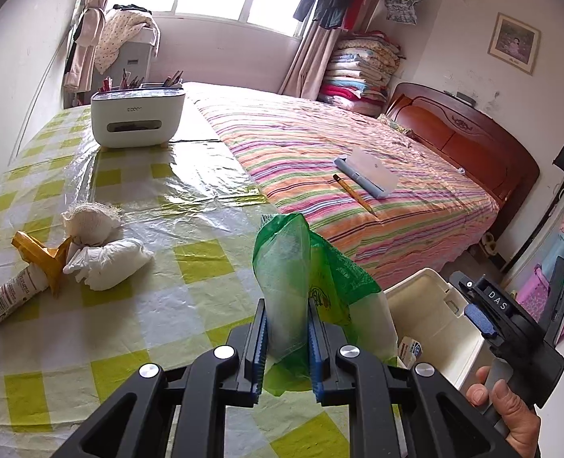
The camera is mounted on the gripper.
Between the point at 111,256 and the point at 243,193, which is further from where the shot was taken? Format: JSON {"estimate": "point at 243,193"}
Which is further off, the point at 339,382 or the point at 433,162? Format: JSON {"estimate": "point at 433,162"}
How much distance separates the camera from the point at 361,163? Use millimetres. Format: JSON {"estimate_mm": 570}
